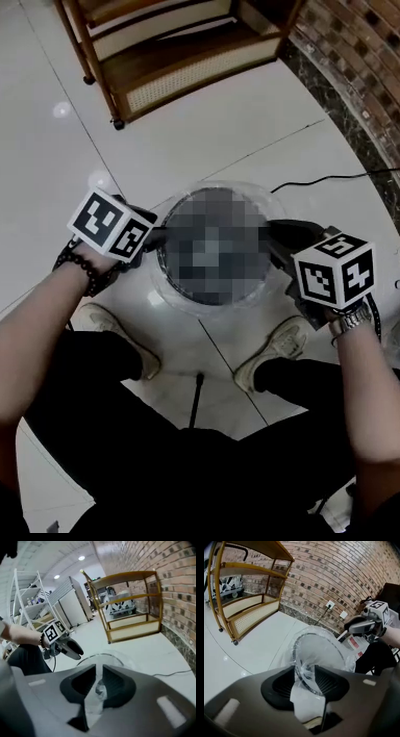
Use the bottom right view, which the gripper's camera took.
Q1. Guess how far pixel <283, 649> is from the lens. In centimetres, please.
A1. 44.1

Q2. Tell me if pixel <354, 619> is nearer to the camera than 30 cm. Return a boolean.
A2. true

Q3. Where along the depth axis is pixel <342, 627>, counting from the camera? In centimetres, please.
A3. 78.4

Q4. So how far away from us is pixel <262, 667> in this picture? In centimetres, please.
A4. 29.1

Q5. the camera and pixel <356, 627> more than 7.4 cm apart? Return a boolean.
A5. true

